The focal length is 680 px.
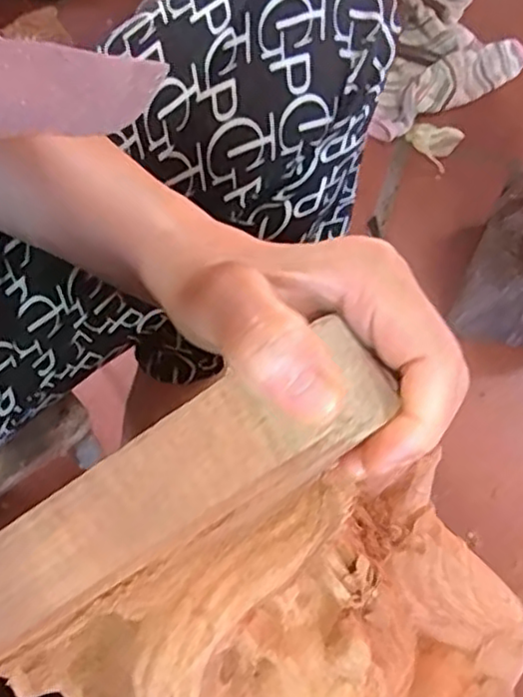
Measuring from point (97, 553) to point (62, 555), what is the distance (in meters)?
0.011

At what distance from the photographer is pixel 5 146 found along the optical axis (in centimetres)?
29.4

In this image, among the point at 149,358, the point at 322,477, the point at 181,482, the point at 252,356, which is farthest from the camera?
the point at 149,358

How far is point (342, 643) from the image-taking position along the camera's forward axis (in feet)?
0.866

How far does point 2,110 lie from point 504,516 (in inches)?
23.22

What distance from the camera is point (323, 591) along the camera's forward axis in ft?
0.902

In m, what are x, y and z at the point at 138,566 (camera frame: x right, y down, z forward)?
(-0.039, 0.069, 0.215)

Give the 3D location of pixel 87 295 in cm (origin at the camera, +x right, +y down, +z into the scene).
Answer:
(-10.7, -3.3, 42.1)

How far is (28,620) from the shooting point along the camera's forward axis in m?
0.218

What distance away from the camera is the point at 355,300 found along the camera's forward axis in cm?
21.4

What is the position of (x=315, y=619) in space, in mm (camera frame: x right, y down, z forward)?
(22, 109, 273)

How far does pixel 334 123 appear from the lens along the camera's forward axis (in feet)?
1.316

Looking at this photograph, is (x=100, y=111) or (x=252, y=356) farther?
(x=100, y=111)

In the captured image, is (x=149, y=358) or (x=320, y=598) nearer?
(x=320, y=598)

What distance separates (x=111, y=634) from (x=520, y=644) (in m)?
0.240

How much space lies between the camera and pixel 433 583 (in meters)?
0.368

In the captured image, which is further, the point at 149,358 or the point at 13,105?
the point at 149,358

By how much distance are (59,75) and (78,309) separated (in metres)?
0.250

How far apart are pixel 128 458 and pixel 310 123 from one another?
0.259 metres

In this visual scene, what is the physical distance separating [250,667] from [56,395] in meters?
0.280

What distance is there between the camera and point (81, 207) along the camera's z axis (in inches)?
11.28

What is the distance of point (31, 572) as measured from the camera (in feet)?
0.713

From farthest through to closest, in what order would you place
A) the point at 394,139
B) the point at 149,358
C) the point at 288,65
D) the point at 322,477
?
the point at 394,139 > the point at 149,358 > the point at 288,65 > the point at 322,477
